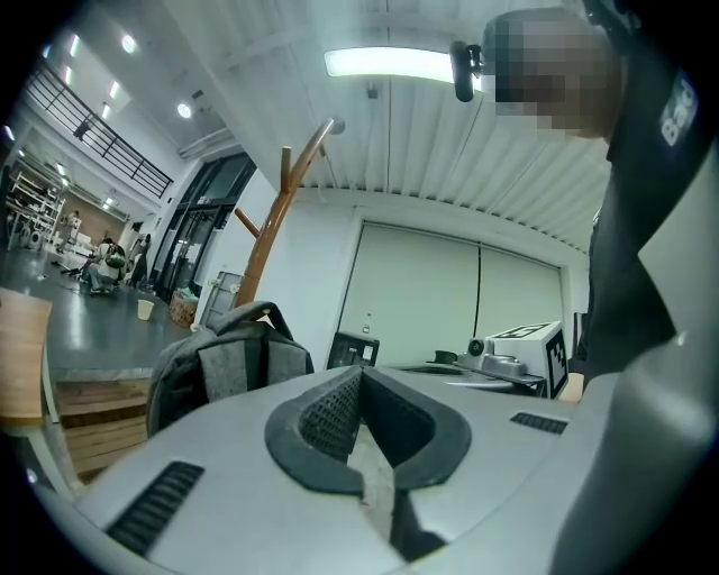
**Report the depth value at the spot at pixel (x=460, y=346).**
About 1.85 metres.

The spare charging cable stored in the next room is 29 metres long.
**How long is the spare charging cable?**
29 metres

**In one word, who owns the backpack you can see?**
Unknown

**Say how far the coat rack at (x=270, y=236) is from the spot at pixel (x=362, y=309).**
About 1.83 metres.

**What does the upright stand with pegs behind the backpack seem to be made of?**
It seems to be made of wood.

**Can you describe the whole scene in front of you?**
I'm in a bright indoor space with white walls, a ribbed white ceiling and a long ceiling light. A dark grey backpack sits just beyond my gripper, near a stand with pegs, and a person in a dark top is close by on the right. Farther back on the left there are more people on an open floor, below a balcony with a dark railing.

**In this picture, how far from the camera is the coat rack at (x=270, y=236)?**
About 0.31 metres.

